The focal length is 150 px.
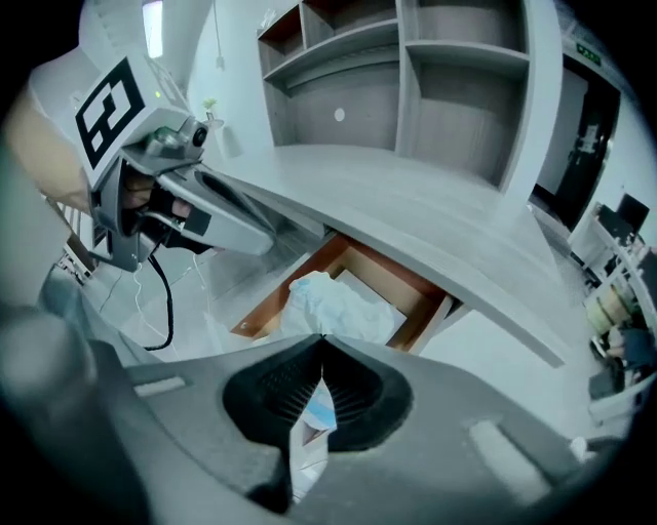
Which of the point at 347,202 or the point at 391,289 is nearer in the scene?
the point at 347,202

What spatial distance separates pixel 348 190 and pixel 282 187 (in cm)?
9.7

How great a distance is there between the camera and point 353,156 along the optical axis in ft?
1.093

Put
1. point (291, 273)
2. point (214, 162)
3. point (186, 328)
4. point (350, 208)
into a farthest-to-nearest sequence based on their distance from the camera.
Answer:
1. point (214, 162)
2. point (186, 328)
3. point (291, 273)
4. point (350, 208)

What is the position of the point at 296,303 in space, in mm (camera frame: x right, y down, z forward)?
(-25, 36, 130)

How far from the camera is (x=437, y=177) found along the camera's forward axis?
0.718 feet

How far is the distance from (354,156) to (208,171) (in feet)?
1.079

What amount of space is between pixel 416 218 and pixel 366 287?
0.126 meters

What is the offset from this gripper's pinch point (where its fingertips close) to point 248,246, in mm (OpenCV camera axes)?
(-57, -65, 15)

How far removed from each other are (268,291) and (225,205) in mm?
139

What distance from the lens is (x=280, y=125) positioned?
59.0 centimetres

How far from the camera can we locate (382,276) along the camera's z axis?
240mm

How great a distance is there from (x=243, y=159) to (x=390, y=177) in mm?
593

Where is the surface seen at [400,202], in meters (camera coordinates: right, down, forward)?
(0.083, -0.064, 0.154)

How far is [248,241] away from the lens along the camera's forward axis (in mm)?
119

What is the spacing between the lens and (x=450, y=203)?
152mm

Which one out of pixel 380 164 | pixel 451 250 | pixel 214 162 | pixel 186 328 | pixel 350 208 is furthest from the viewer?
pixel 214 162

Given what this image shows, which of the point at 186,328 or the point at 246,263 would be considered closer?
the point at 186,328

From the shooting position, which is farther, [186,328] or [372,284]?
[186,328]

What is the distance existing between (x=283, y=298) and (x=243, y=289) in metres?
0.517

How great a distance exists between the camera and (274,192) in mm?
198

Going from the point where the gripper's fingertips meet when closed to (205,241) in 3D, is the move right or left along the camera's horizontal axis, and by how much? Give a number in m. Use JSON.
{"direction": "left", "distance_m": 0.082}

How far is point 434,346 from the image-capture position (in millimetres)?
206

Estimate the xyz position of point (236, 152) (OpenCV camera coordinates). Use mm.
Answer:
(-918, -1128, 1282)

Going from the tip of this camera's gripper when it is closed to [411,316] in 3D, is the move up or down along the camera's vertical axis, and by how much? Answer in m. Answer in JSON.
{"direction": "down", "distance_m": 0.026}

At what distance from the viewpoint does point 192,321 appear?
1.770 ft

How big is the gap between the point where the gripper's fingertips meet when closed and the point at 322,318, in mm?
17
